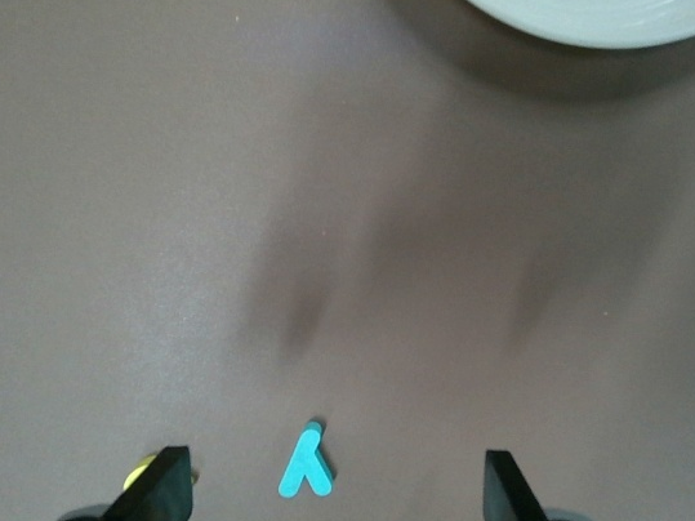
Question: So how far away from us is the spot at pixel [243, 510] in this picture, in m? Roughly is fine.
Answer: I'd estimate 0.23 meters.

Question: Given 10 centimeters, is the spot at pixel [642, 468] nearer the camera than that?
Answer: no

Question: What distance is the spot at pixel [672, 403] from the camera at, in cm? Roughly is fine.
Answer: I'd estimate 22 centimeters.

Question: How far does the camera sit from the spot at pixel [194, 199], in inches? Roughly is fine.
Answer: It's about 8 inches away.

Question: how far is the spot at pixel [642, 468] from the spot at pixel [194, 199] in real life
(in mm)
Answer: Somewhere around 240 millimeters.

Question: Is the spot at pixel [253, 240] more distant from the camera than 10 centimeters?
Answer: yes

